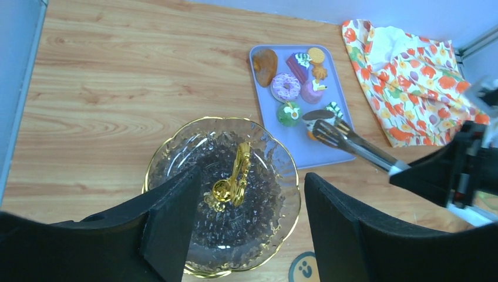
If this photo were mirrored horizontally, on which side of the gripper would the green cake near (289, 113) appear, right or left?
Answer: Left
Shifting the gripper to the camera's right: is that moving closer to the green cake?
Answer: Yes
